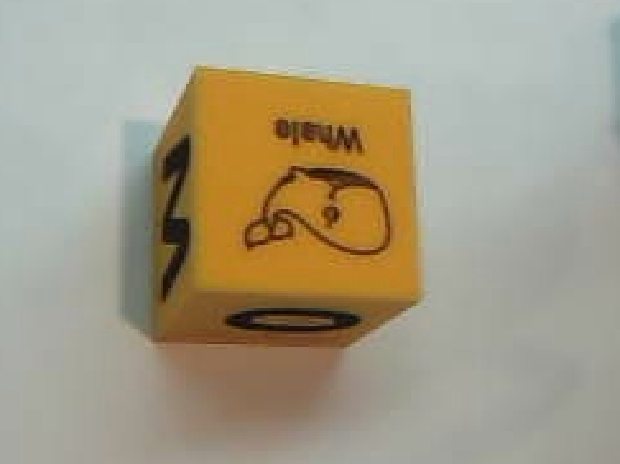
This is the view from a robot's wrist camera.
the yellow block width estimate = 6.0 cm
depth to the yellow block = 24.9 cm
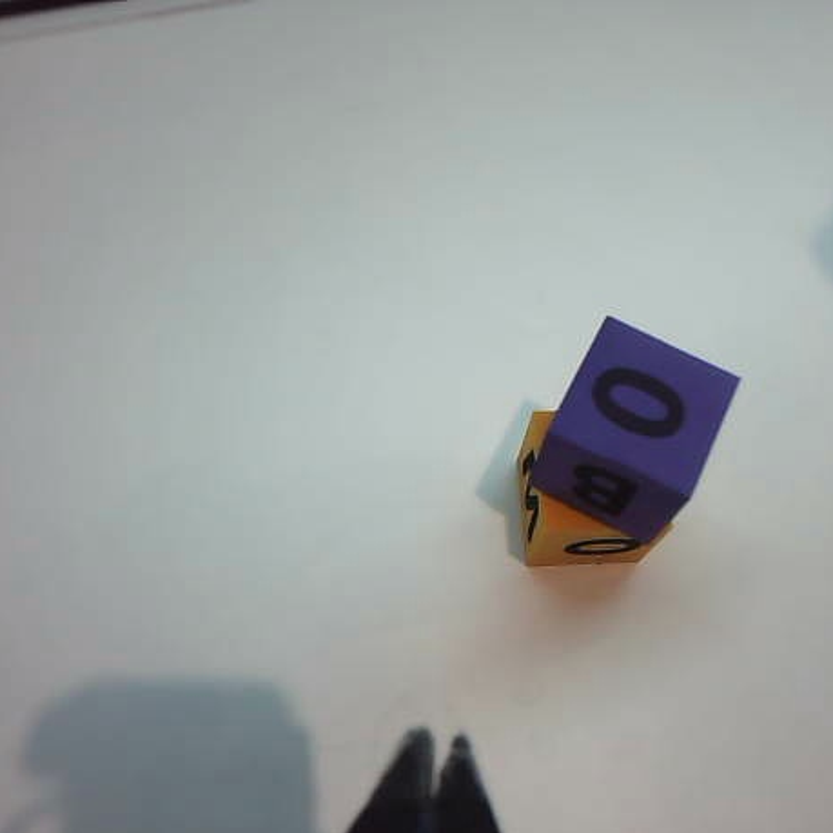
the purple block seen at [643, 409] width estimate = 5.0 cm
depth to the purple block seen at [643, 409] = 27.6 cm
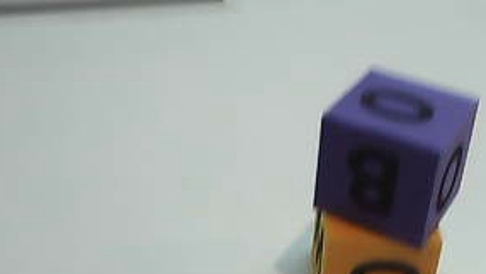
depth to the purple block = 30.3 cm
